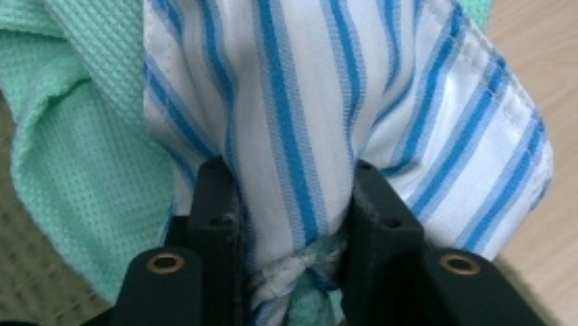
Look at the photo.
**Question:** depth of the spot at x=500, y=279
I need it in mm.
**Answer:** 70 millimetres

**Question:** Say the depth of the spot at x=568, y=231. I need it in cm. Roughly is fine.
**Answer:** 30 centimetres

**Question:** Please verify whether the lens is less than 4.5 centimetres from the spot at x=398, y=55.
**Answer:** no

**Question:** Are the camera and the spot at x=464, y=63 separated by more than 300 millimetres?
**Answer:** no

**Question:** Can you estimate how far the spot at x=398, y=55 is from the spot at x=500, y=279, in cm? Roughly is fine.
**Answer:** 5 centimetres

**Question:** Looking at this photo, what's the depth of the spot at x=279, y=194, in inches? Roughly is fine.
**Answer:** 3 inches

